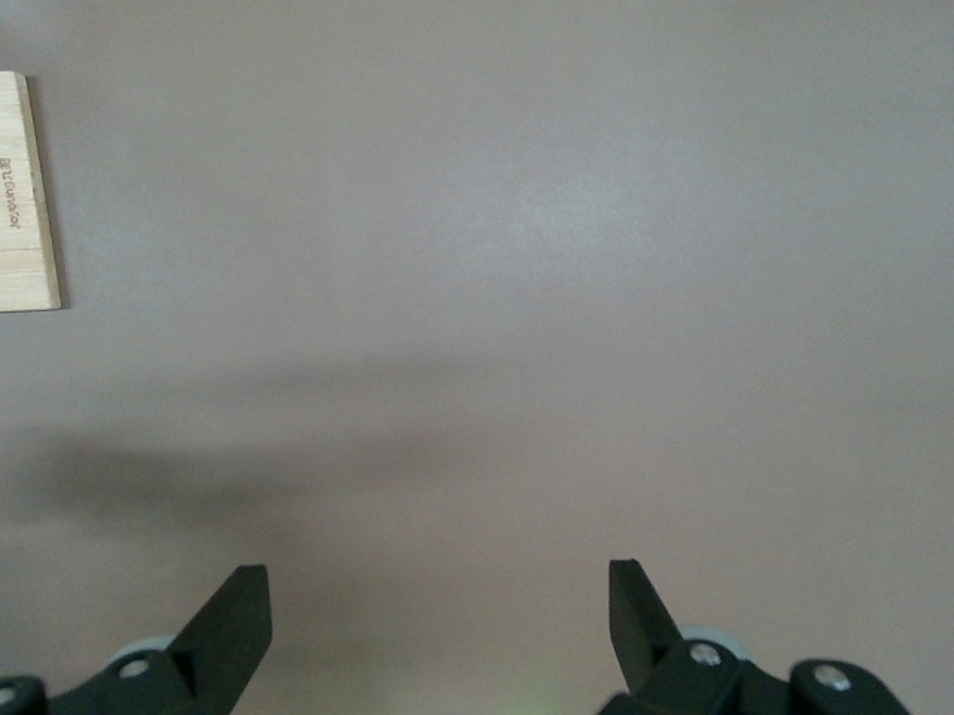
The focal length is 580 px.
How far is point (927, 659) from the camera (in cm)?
68.6
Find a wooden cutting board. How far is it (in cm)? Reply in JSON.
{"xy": [27, 268], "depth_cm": 60.1}
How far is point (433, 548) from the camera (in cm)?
66.3
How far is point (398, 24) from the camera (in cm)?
59.0
